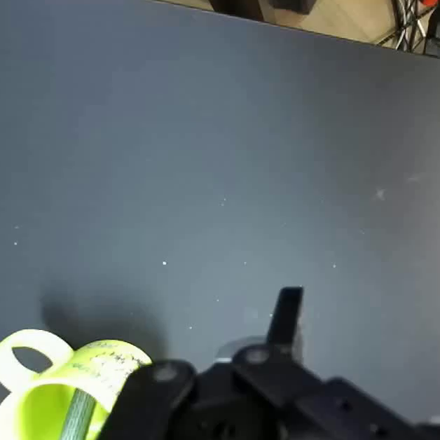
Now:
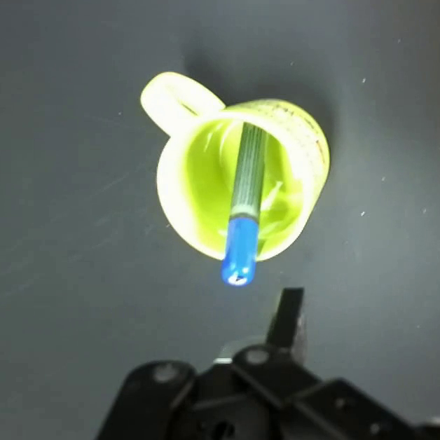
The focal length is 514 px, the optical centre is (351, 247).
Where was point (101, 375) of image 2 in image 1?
out of view
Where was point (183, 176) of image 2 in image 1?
[17, 421]
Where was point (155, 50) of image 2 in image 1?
[15, 304]
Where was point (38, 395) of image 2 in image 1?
out of view
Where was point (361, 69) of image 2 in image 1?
[188, 319]
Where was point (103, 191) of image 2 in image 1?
out of view
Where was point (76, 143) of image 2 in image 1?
out of view
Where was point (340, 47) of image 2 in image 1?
[172, 303]
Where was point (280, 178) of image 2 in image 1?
hidden
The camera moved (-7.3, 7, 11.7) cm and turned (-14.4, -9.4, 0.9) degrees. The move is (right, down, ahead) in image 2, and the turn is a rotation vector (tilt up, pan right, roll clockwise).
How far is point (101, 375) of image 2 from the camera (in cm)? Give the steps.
Match in image 1: out of view, so can't triangulate
Depth ~ 46.1 cm
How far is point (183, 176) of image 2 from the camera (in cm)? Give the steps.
Match in image 1: (17, 421)
Lens distortion: small
With the camera's turn undone = (17, 421) rotated by (14.4, 9.4, -0.9) degrees = (140, 281)
Disparity in y = 281 - 176 = 105 px
Pixels from centre = 281 - 247 = 34 px
Depth = (focal length * move down - pixels from centre * move ahead) / disparity = (514 * 7 - 34 * 11.7) / 105 = (3598 - 397.8) / 105 = 3200.2 / 105 = 30.5 cm
